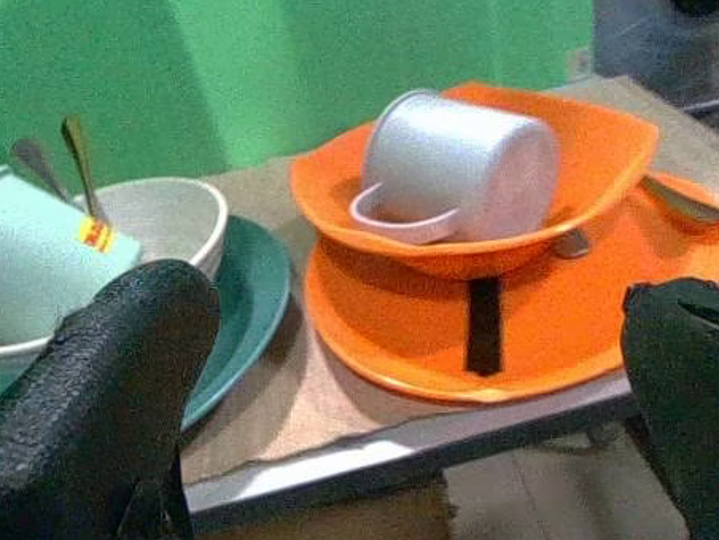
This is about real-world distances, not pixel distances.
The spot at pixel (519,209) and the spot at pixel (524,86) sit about 10.3 inches from each other.
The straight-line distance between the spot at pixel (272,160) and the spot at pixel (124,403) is 19.4 inches.
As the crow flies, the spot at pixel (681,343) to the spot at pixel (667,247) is 10.8 inches.
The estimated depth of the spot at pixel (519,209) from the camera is 12.9 inches.
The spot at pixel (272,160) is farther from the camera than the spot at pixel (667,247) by 8.7 inches.
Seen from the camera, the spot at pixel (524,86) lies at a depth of 21.6 inches.
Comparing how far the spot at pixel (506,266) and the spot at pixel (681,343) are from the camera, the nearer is the spot at pixel (681,343).
